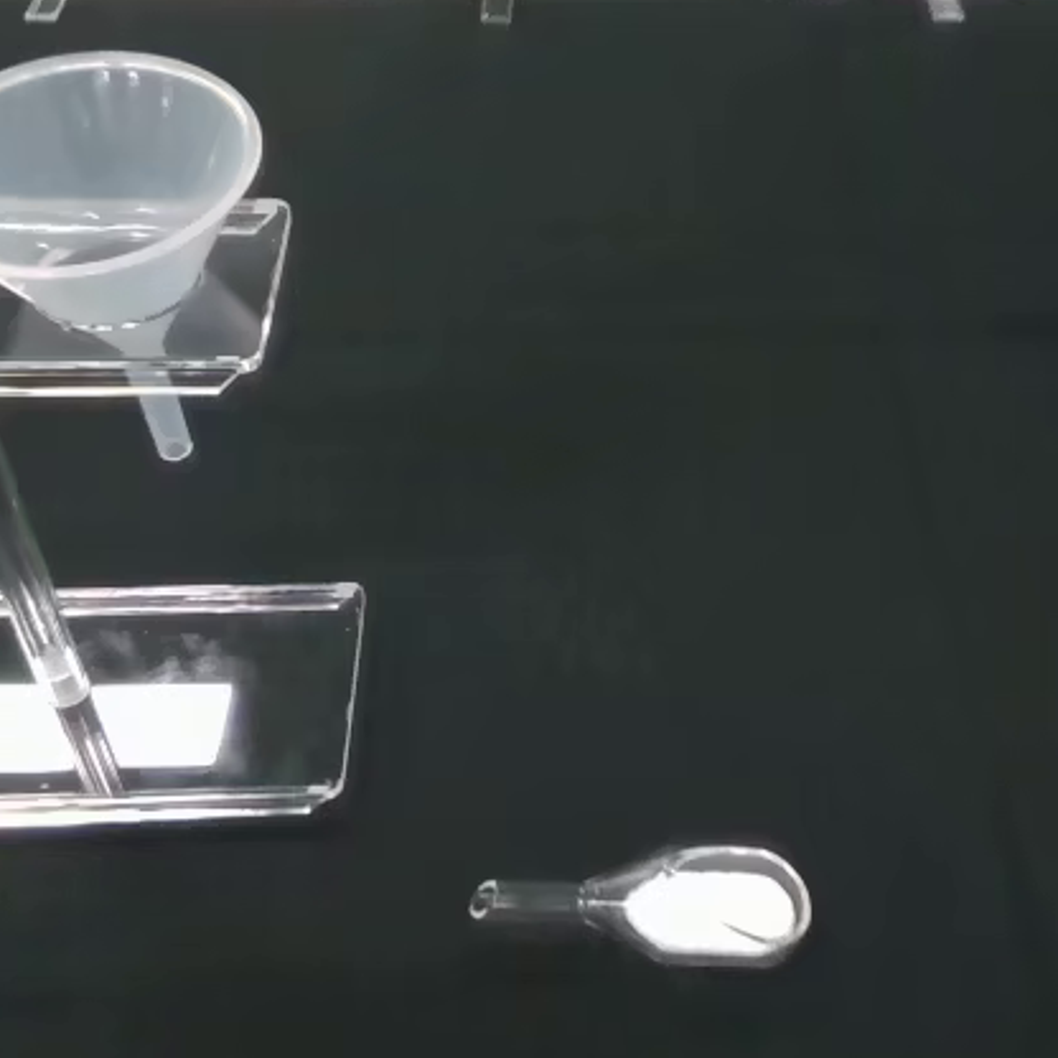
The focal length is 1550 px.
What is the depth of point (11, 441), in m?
0.650
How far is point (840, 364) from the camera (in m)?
0.701
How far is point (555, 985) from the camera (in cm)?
48.2
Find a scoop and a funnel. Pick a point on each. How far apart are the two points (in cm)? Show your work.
Scoop: pixel (665, 909), depth ≈ 49.4 cm
Funnel: pixel (80, 186), depth ≈ 43.3 cm
Offset across the image ≈ 27.1 cm
Depth offset = 49.4 − 43.3 = 6.1 cm
Straight-line distance = √(offset across the image² + depth offset²) = √(27.1² + 6.1²) = 27.8 cm
